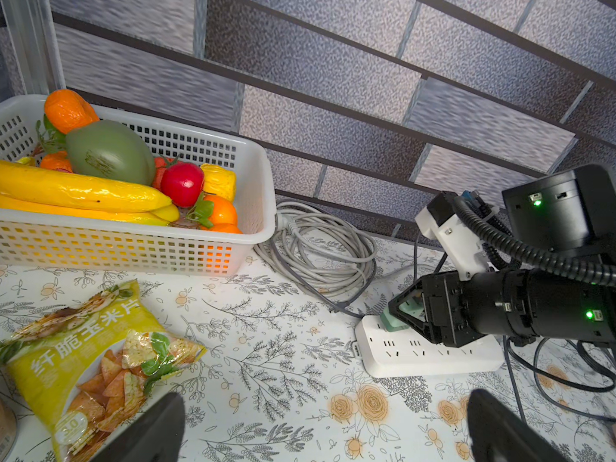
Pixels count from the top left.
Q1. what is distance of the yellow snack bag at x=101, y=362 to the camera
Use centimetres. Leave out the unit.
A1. 26.2

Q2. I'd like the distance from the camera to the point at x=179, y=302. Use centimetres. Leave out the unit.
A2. 37.6

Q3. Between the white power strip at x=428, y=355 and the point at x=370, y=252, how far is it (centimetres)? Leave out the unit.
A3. 21.7

